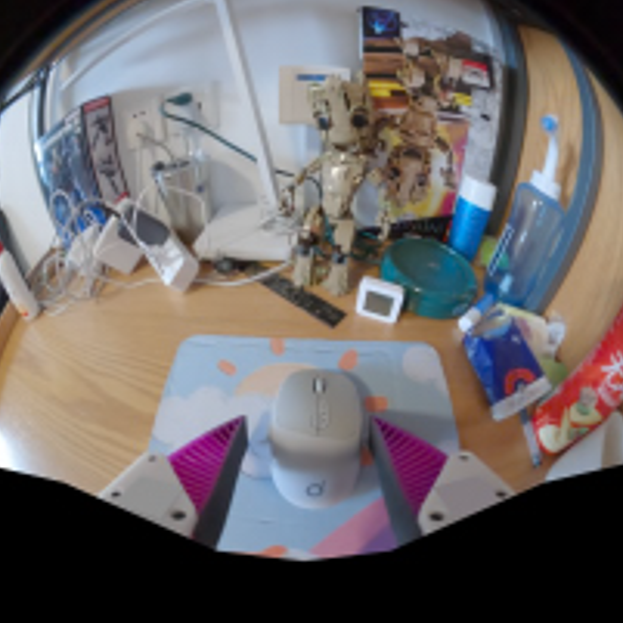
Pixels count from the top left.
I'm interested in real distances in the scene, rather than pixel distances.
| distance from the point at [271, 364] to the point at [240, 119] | 34.3 cm |
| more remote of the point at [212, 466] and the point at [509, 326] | The point at [509, 326] |
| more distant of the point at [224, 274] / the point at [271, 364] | The point at [224, 274] |
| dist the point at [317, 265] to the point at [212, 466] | 24.3 cm |
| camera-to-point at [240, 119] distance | 31.1 cm |
